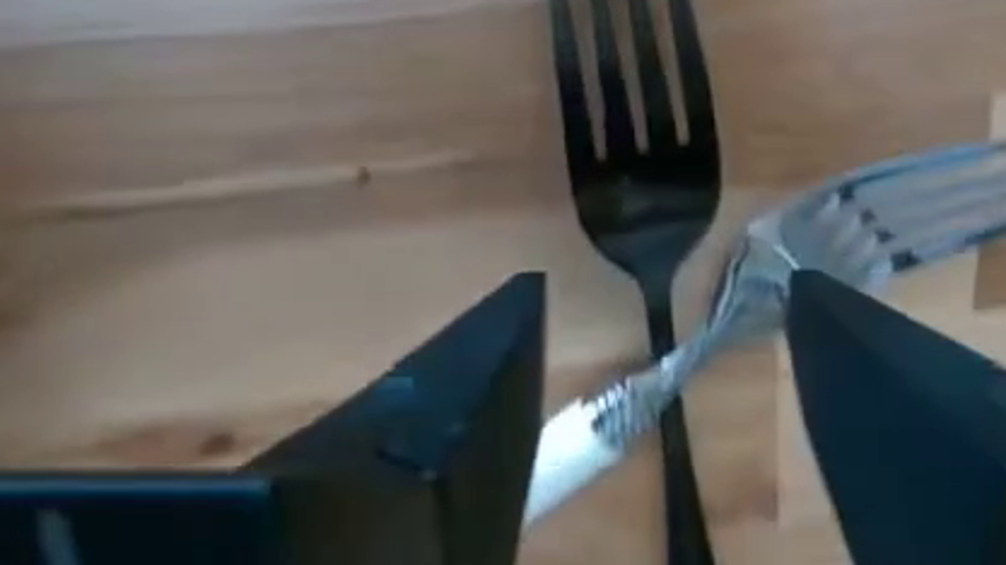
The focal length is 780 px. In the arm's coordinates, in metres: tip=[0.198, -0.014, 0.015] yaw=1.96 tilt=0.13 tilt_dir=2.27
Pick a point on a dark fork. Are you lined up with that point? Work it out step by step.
Dark fork: pixel (642, 187)
Where the gripper would land: (644, 238)
Gap right in the picture ≈ 0.000 m
Gap up in the picture ≈ 0.010 m
Picture right, in the arm's axes = (cos(yaw), sin(yaw)) = (cos(1.96), sin(1.96)) = (-0.379, 0.925)
Picture up, in the arm's axes = (-sin(yaw), cos(yaw)) = (-0.925, -0.379)
Move = gap right × picture right + gap up × picture up = 0.000 × (-0.379, 0.925) + 0.010 × (-0.925, -0.379) = (-0.009, -0.004) m
Target = tip + move = (0.198, -0.014) + (-0.009, -0.004) = (0.189, -0.018) m
Length of the move = √((-0.009)² + (-0.004)²) = 0.010 m
Lined up (within 0.02 m)? 0.010 < 0.02, so yes
